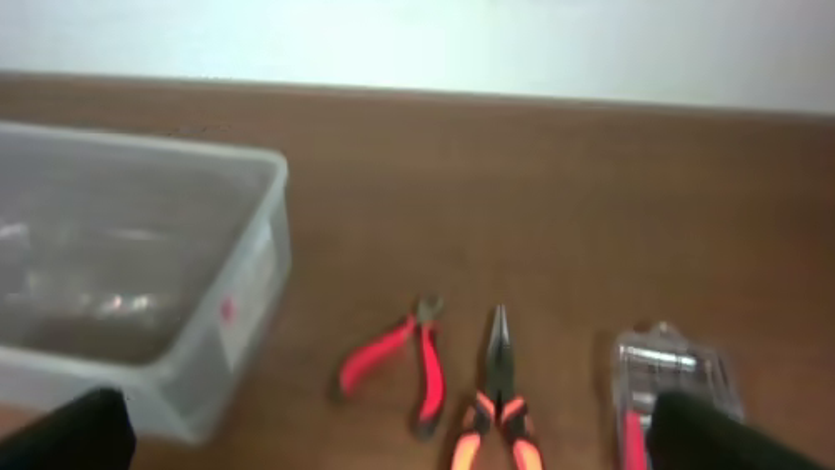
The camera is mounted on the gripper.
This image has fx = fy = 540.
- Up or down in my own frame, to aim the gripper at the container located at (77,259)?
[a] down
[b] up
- a
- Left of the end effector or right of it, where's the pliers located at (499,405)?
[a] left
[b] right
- b
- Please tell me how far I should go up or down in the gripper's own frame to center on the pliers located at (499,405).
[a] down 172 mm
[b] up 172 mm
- a
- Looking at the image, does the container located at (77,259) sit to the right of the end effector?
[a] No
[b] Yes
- a
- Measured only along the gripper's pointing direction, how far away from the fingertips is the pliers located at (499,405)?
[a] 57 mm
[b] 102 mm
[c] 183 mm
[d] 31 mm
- c
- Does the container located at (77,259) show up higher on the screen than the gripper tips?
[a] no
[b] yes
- b
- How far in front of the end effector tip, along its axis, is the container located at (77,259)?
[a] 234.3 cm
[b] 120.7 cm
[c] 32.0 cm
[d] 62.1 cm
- c
